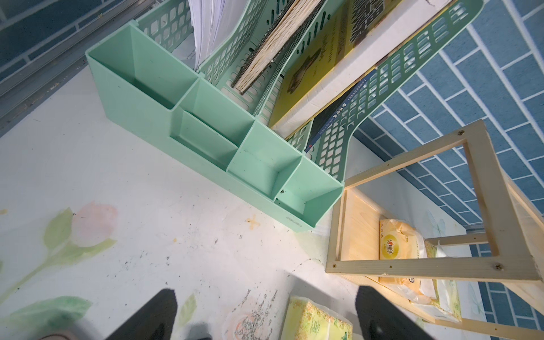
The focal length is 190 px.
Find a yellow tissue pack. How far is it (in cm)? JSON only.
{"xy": [312, 322], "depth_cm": 24.8}
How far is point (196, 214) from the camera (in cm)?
26.4
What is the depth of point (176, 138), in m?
0.27
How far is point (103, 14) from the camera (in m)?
0.33
